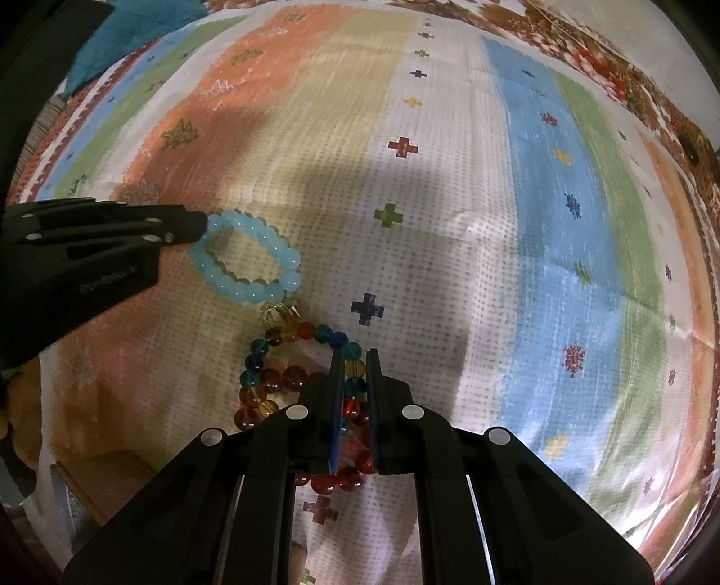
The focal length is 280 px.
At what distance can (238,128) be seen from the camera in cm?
17.3

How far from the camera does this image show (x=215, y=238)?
0.149 meters

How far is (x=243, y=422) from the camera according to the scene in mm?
120

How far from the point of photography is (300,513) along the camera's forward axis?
112mm

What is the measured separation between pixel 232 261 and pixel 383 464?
0.130m

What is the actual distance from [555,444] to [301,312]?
17.3 centimetres

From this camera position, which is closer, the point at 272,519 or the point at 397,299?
the point at 272,519

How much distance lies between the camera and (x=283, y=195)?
157 mm

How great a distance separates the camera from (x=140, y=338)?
0.425 ft

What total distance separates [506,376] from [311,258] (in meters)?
0.124

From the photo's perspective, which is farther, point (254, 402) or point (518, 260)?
point (518, 260)

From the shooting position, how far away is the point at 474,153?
167mm

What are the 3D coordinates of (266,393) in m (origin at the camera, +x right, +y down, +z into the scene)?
(-0.046, 0.049, 0.127)

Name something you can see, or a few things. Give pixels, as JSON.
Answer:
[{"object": "multicoloured bracelet", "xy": [288, 360]}]

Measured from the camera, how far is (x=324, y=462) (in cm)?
6.4

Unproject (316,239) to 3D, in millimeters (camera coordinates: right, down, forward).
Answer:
(-24, -30, 149)

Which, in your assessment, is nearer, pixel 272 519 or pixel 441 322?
pixel 272 519

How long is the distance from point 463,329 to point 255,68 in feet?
0.984
